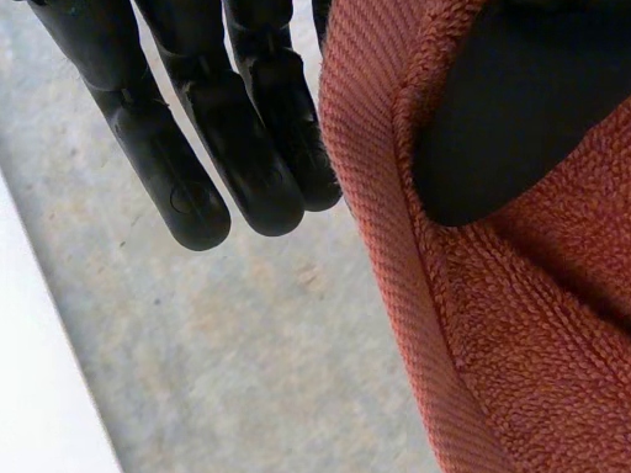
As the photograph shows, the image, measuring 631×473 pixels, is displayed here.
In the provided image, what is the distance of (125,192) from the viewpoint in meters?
0.674

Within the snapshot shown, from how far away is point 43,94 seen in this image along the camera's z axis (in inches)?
27.60

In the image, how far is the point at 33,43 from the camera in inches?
28.14

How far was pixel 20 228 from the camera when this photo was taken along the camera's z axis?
659 mm

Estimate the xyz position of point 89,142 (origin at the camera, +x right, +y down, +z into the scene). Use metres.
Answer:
(-0.318, -0.133, 0.688)

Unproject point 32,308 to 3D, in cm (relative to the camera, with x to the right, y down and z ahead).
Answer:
(-35.0, 8.9, 60.4)

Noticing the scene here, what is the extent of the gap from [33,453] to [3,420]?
4.7cm

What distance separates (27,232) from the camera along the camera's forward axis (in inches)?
26.31

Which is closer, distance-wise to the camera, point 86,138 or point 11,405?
point 11,405

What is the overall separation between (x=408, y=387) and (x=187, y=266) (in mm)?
333

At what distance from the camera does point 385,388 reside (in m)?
0.624

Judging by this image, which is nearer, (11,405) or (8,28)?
(11,405)

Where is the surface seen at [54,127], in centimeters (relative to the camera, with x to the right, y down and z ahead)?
(-36.9, -15.5, 69.3)

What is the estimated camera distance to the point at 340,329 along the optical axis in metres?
0.638

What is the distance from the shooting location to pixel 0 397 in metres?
0.487

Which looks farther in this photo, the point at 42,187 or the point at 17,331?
the point at 42,187

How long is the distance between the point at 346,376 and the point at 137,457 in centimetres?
28.6

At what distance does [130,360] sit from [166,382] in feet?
0.188

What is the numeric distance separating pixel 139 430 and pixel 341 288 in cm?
31.8

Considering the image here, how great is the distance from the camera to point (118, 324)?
25.41 inches

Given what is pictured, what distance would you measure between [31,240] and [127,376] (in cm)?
22.9
